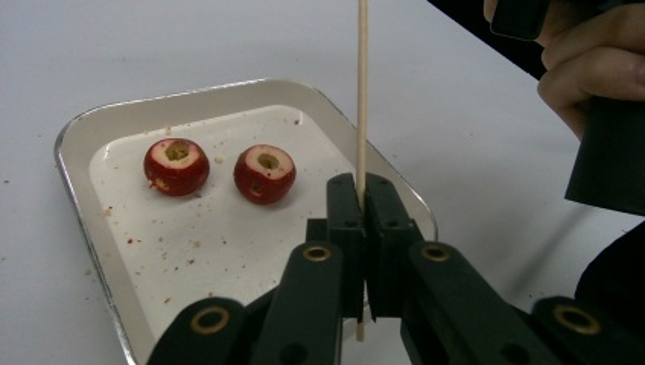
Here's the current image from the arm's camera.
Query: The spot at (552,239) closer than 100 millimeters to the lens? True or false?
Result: false
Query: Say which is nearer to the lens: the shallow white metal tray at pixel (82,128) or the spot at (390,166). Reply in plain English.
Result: It looks like the shallow white metal tray at pixel (82,128) is nearer.
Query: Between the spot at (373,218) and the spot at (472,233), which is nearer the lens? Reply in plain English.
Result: Closer: the spot at (373,218)
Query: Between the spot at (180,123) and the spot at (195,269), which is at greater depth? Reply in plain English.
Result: The more distant is the spot at (180,123).
